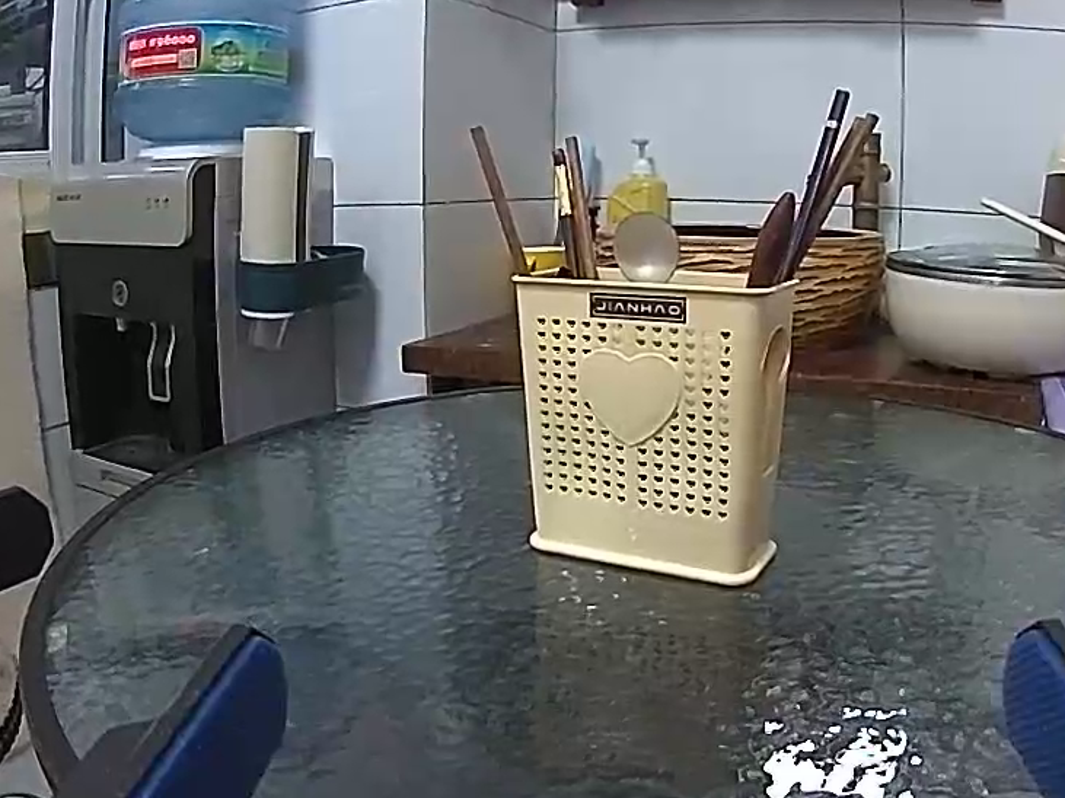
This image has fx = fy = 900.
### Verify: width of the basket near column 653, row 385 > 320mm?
No

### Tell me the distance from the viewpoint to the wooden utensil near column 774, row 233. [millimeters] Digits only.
428

